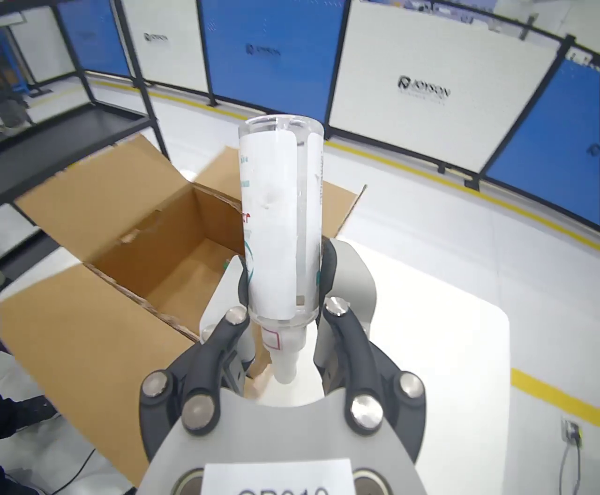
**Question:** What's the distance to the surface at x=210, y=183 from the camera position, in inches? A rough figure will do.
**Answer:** 17in

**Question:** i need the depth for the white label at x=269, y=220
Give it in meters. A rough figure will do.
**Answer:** 0.09m

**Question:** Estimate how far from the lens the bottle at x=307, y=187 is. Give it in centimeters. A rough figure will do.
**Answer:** 9cm

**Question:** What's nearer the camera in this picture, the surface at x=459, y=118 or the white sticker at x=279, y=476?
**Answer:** The white sticker at x=279, y=476

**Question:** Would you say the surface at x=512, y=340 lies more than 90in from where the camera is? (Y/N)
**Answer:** N

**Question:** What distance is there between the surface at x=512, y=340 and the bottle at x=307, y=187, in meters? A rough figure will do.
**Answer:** 1.62m

